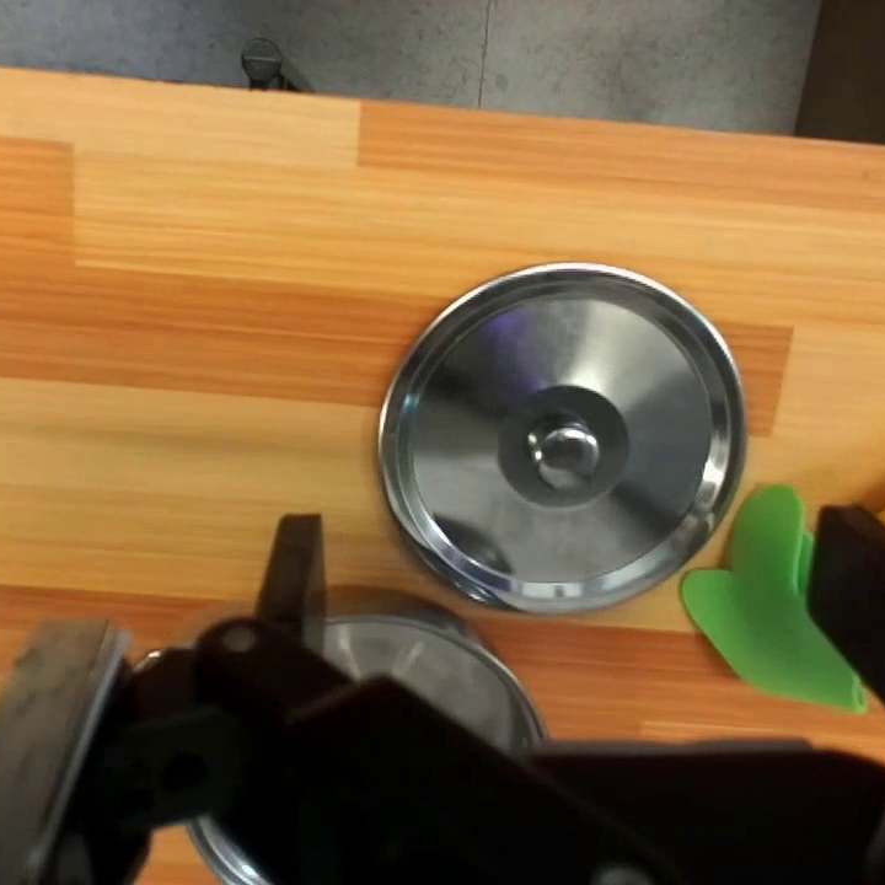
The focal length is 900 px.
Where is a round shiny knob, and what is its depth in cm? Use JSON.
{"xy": [563, 446], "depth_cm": 24.3}
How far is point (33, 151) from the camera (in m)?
0.223
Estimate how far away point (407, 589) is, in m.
0.256
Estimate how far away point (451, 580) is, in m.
0.251
